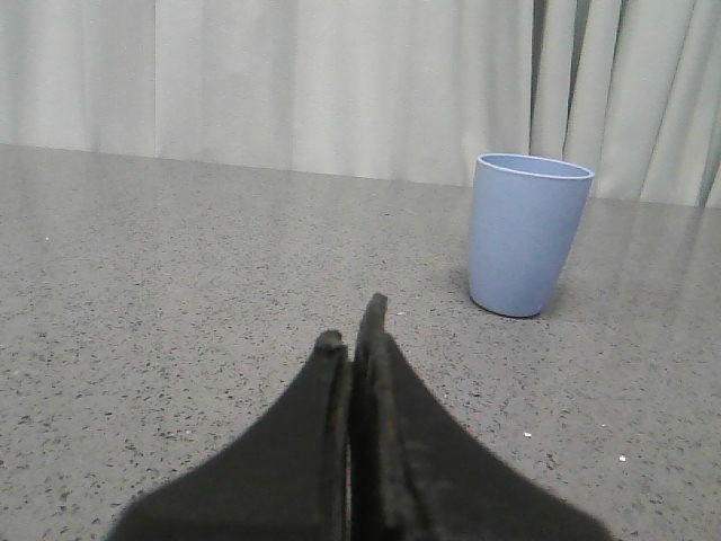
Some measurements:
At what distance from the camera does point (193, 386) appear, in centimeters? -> The camera is separated from point (193, 386) by 28.1cm.
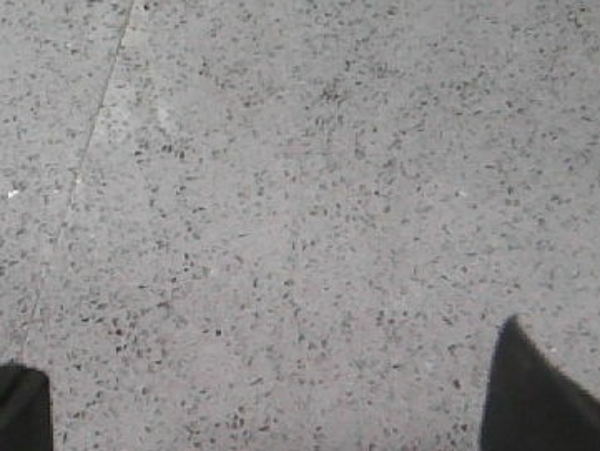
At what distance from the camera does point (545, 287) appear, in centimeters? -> The camera is separated from point (545, 287) by 27.5cm.
